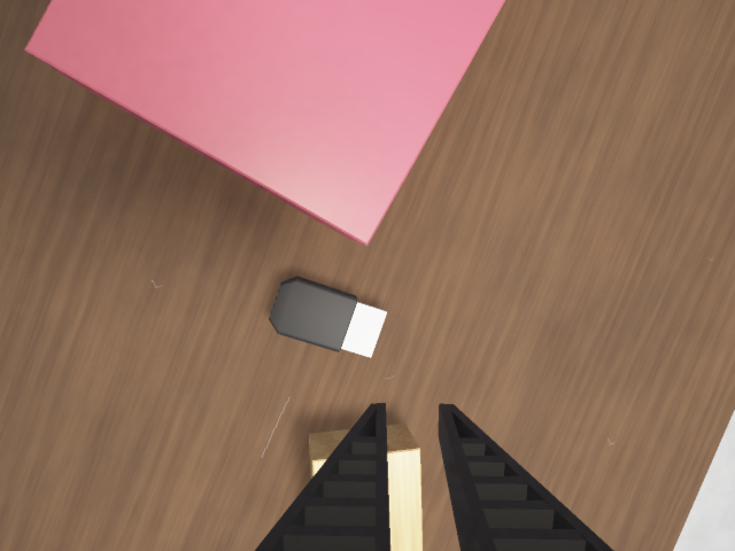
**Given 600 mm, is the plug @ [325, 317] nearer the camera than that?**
yes

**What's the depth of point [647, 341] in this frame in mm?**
292 mm

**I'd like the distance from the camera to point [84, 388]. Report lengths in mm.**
244 mm

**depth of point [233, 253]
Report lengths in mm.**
248 mm

